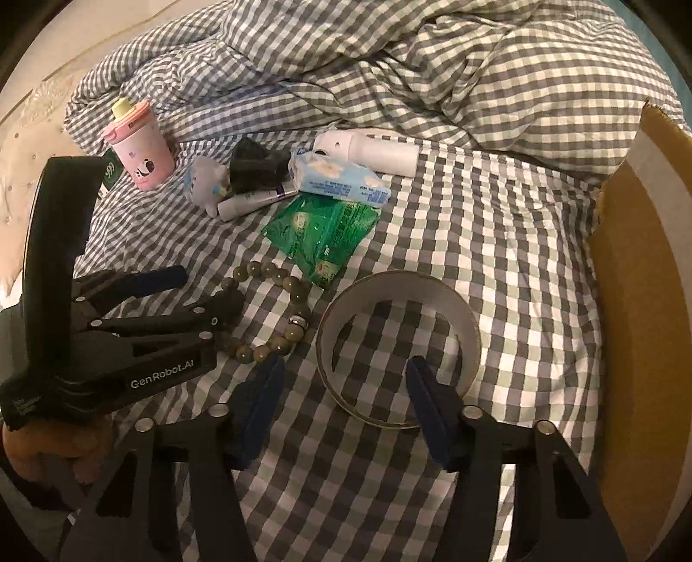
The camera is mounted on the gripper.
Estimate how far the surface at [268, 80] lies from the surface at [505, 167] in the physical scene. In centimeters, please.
30.5

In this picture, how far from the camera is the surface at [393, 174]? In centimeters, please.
22.7

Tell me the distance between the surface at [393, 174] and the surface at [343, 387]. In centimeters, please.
18.8

